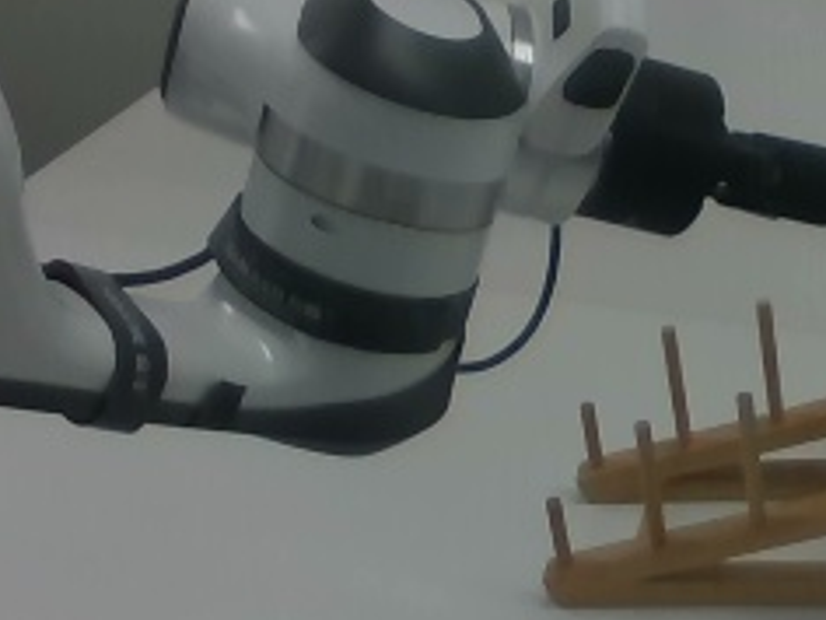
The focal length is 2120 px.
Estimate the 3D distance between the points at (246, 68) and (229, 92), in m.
0.015
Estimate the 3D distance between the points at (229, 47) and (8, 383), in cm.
17.8
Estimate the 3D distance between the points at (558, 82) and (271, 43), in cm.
12.3
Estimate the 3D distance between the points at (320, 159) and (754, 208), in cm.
23.5
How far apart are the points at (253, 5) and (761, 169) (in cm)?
22.9
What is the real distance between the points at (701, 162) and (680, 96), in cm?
3.0
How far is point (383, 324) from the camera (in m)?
0.800
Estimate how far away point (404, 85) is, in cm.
76.7
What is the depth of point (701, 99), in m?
0.915
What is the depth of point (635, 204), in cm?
91.6
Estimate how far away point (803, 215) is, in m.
0.936
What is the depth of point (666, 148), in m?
0.904
